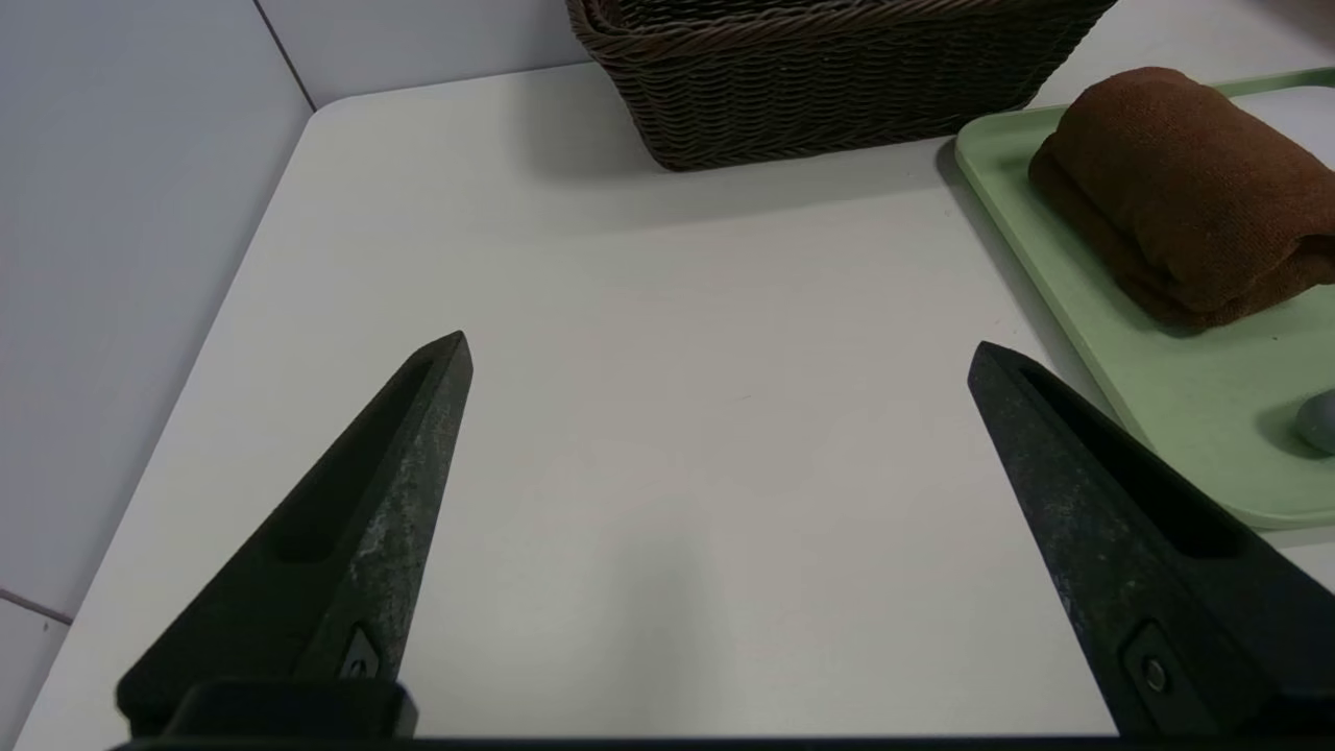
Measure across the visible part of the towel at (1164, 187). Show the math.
Real span ~ 13.0 cm
Edge pixels: (1063, 115), (1307, 290)
Span in pixels = sqrt((1307 - 1063)**2 + (290 - 115)**2) = 300 px
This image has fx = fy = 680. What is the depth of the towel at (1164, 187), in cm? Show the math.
Depth = focal length * real span / span in pixels = 680 * 13.0 / 300 = 29.5 cm
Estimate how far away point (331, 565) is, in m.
0.071
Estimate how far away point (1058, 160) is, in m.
0.349
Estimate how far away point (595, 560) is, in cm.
26.0
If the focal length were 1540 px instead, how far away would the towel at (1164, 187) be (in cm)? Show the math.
Depth = focal length * real span / span in pixels = 1540 * 13.0 / 300 = 66.7 cm
